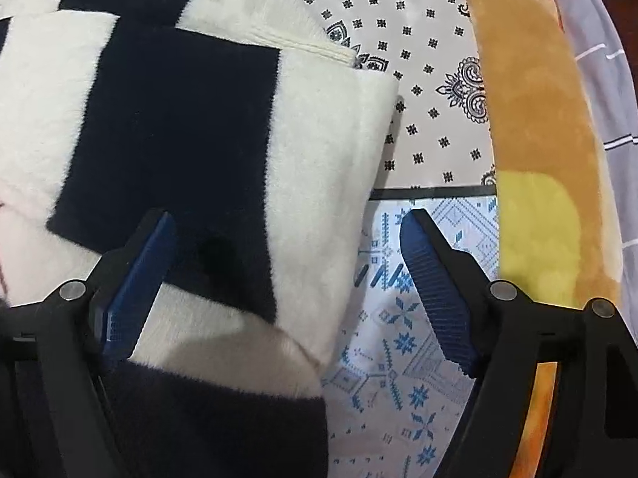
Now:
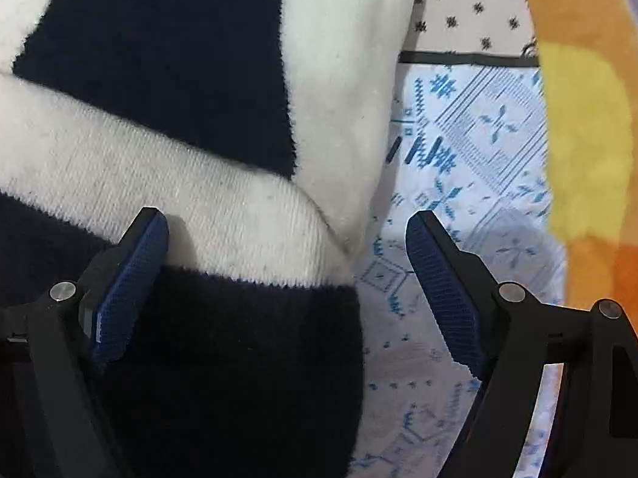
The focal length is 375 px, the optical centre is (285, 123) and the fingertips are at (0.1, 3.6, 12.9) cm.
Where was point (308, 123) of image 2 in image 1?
[287, 282]
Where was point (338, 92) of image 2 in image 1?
[312, 252]
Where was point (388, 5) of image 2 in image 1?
[357, 165]
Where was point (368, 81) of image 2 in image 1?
[337, 235]
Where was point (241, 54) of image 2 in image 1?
[231, 218]
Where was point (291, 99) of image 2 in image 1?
[273, 265]
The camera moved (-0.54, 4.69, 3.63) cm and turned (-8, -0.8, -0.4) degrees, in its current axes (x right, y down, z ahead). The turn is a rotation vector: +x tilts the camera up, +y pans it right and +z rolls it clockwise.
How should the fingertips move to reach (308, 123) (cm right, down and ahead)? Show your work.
Match in image 1: (287, 282)
Lens distortion: too large to triangulate
Depth by eye ≈ 13.5 cm
Right of the camera = (x − centre x) × depth ÷ focal length = (308 − 285) × 13.5 ÷ 375 = 0.8 cm
Down from the camera = (y − centre y) × depth ÷ focal length = (123 − 123) × 13.5 ÷ 375 = 0.0 cm
Offset = (right, down, depth) − fingertips = (0.8, 0.0, 13.5) − (0.1, 3.6, 12.9) = (0.7, -3.6, 0.6) cm
Would the fingertips close on that exact spot? no
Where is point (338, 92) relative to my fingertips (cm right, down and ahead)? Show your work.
Match in image 1: (312, 252)
Lens distortion: small
Without the rotation = (312, 252) rotated by (8, 0.8, 0.4) degrees = (315, 196)
Parallax in y = 196 − 92 = 104 px
Pixels from centre = 196 − 123 = 73 px
Depth = (focal length × move down − pixels from centre × move ahead) ÷ parallax = (375 × 4.69 − 73 × 3.63) ÷ 104 = (1758.75 − 264.99) ÷ 104 = 1493.76 ÷ 104 = 14.4 cm
Right of the camera = (x − centre x) × depth ÷ focal length = (338 − 285) × 14.4 ÷ 375 = 2.0 cm
Down from the camera = (y − centre y) × depth ÷ focal length = (92 − 123) × 14.4 ÷ 375 = -1.2 cm
Offset = (right, down, depth) − fingertips = (2.0, -1.2, 14.4) − (0.1, 3.6, 12.9) = (1.9, -4.8, 1.5) cm
Would the fingertips close on that exact spot? no
